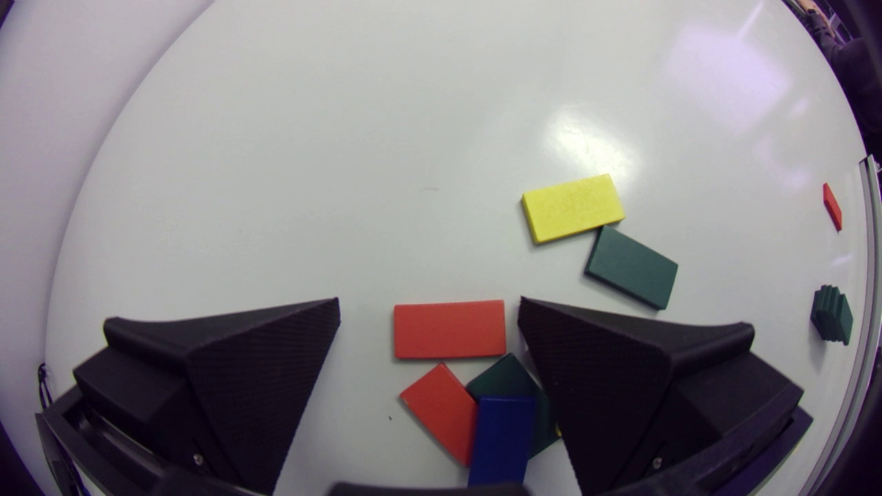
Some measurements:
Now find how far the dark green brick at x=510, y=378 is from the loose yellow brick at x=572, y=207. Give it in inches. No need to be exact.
3 inches
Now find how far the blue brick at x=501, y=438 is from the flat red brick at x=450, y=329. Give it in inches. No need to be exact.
2 inches
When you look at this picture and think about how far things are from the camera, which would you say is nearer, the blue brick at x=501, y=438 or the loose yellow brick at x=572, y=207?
the blue brick
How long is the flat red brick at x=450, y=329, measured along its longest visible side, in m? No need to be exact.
0.04 metres
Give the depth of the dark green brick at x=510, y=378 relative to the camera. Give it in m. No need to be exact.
0.10 metres
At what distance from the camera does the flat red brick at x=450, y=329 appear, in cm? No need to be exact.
11 centimetres
